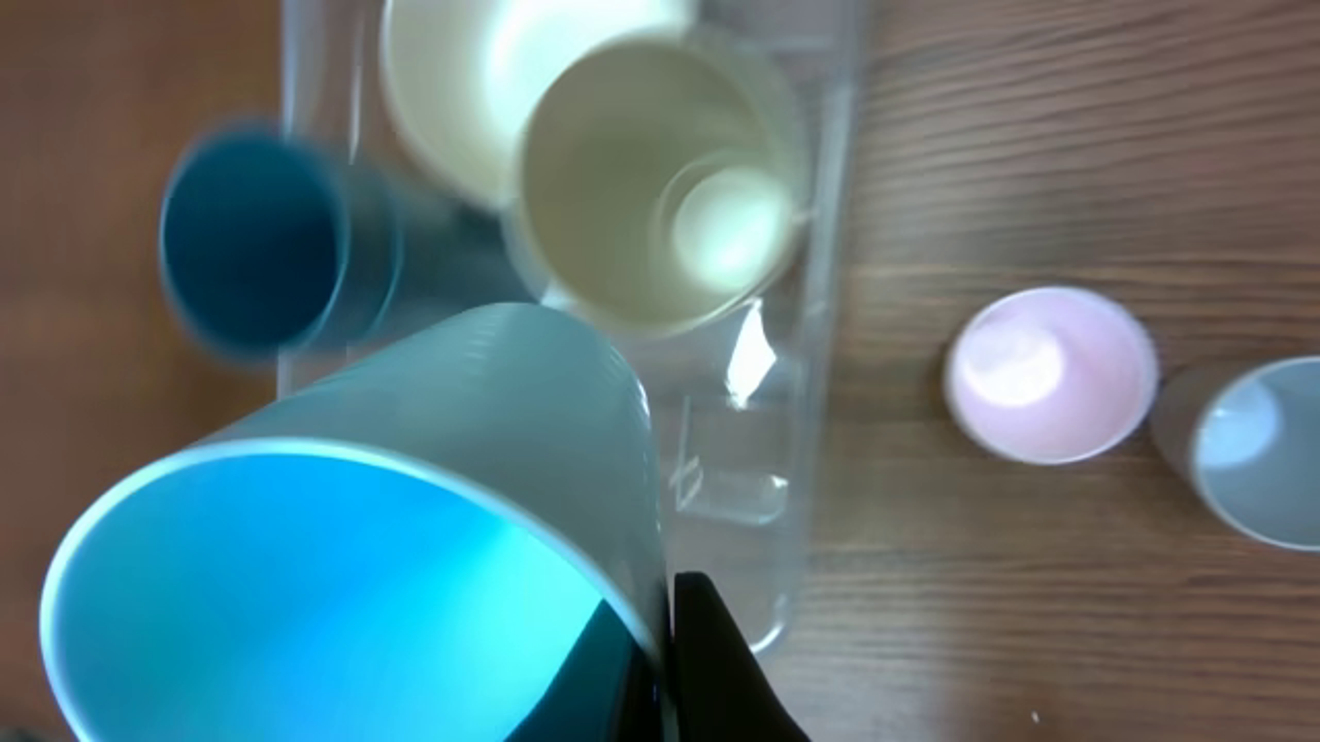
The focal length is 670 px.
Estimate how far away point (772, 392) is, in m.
0.405
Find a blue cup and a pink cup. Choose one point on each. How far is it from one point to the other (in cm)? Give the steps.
Blue cup: pixel (314, 576), depth ≈ 12.2 cm
Pink cup: pixel (1052, 369), depth ≈ 33.3 cm
Offset across the image ≈ 26.5 cm
Depth offset = 33.3 - 12.2 = 21.1 cm
Distance = √(offset across the image² + depth offset²) = √(26.5² + 21.1²) = 33.9 cm
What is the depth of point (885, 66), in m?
0.368
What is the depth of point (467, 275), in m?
0.330
